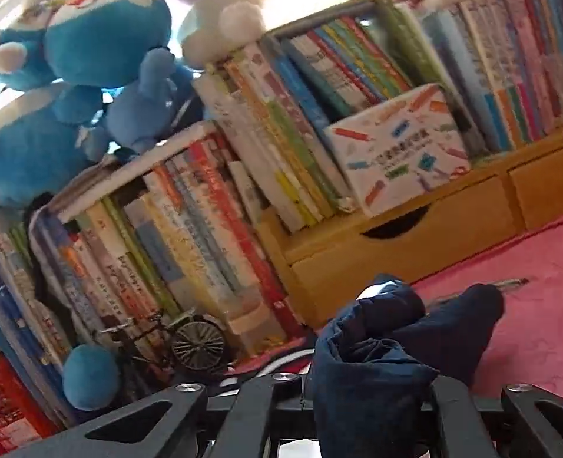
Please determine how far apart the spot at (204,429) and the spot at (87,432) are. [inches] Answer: 1.0
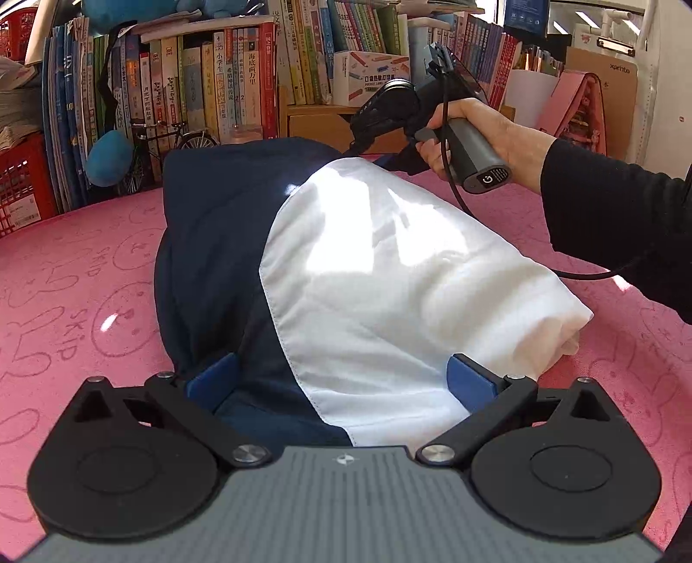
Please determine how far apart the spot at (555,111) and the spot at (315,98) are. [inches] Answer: 17.6
